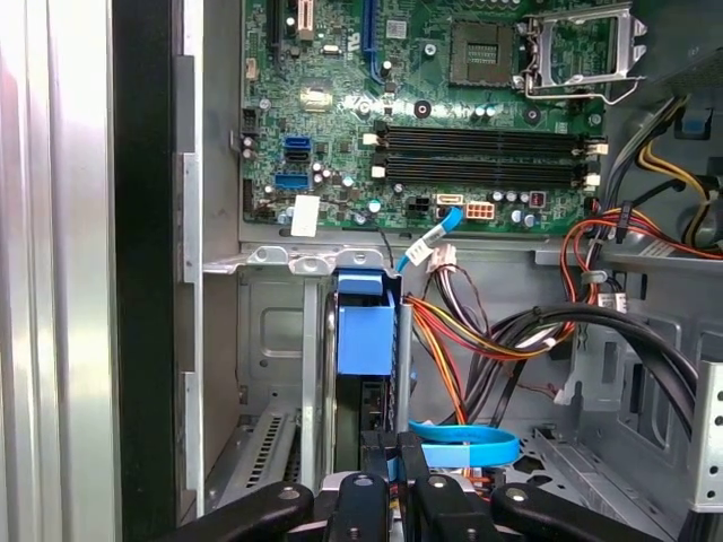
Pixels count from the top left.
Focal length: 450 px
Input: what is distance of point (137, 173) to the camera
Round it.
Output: 6 inches
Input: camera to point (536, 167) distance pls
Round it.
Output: 12 inches
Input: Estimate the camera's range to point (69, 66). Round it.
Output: 12 inches
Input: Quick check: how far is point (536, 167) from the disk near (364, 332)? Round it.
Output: 8 inches
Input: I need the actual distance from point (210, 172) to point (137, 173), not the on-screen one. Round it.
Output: 4 inches
